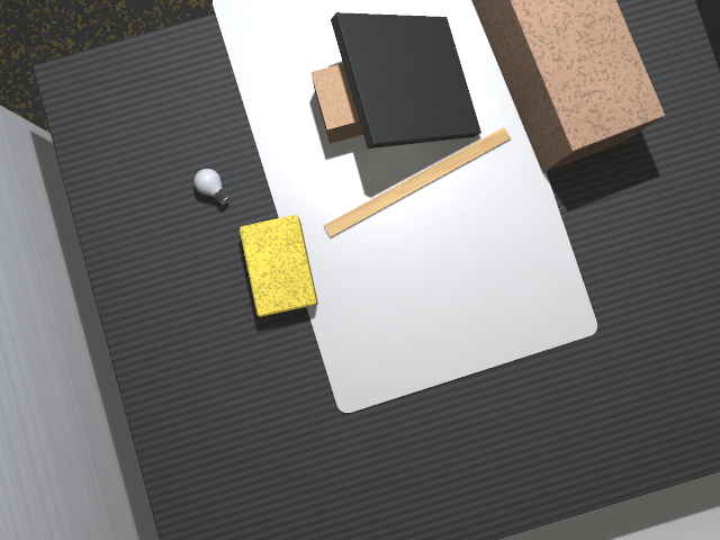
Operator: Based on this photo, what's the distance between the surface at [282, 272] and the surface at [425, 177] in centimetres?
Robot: around 20.7 centimetres
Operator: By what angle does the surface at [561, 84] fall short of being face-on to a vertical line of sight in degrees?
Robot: around 0°
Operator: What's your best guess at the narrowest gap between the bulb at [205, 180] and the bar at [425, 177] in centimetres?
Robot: around 11.6 centimetres
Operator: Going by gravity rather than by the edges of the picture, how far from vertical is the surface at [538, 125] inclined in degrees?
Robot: around 0°
